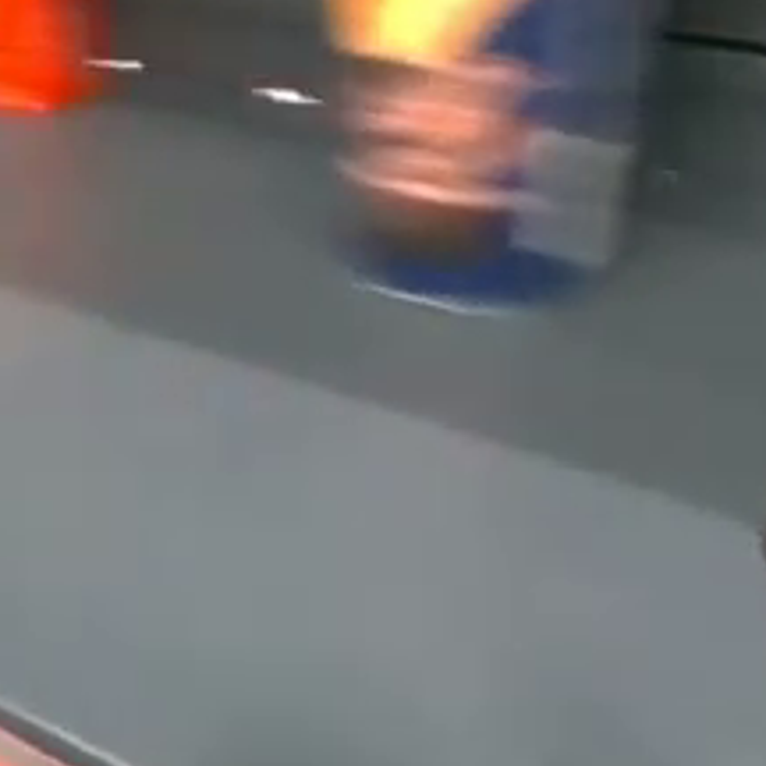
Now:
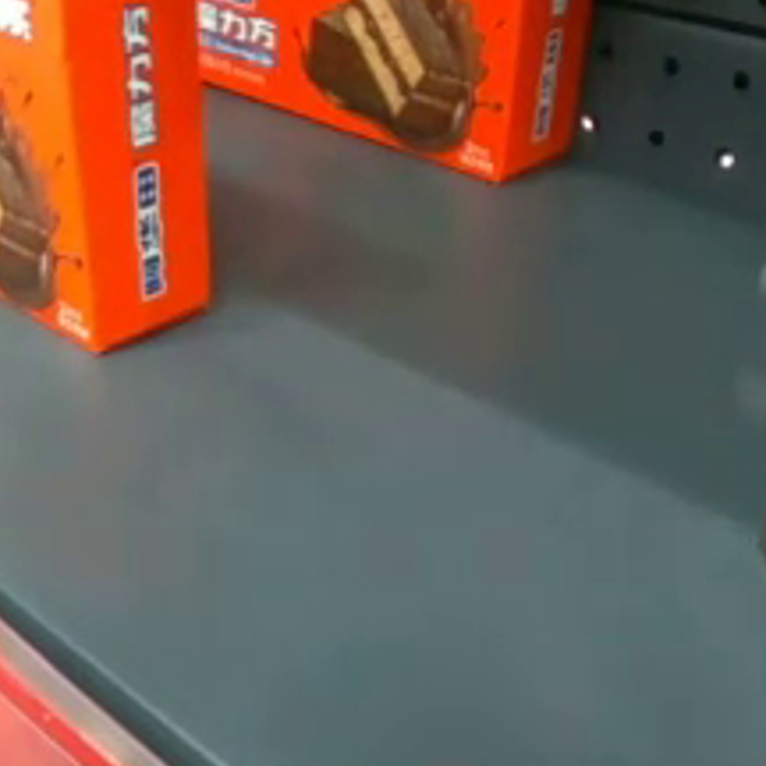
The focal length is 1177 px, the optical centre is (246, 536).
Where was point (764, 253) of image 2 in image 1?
[235, 150]
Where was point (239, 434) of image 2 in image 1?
out of view
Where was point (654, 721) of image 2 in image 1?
[79, 473]
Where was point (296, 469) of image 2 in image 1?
out of view
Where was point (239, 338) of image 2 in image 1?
out of view
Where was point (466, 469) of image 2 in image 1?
out of view
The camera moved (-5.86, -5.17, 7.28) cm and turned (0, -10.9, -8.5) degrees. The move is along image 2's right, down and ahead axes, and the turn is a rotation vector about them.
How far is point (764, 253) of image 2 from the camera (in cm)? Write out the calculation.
In image 1: (235, 150)
Lens distortion: small
Without the rotation = (235, 150) rotated by (0, 10.9, 8.5) degrees = (519, 161)
Disparity in x = 519 - 764 = -245 px
Pixels from centre = 519 - 246 = 273 px
Depth = (focal length · move right - pixels from centre · move ahead) / disparity = (1177 · (-5.86) - 273 · 7.28) / (-245) = (-6897.22 - 1987.44) / (-245) = -8884.66 / (-245) = 36.3 cm
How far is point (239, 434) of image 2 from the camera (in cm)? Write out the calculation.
In image 1: out of view, so can't triangulate
Depth by eye ≈ 28.6 cm
